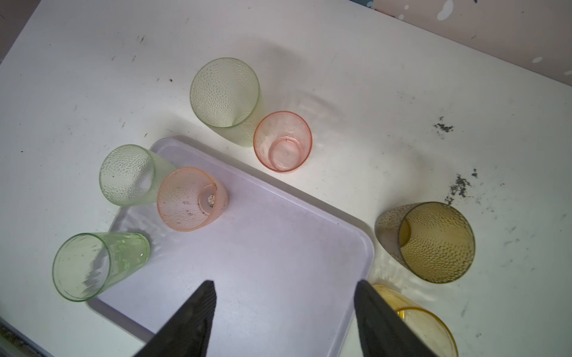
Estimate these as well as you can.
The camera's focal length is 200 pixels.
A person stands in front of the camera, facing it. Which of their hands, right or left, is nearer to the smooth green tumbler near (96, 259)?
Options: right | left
right

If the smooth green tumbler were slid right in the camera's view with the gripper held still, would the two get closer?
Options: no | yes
yes

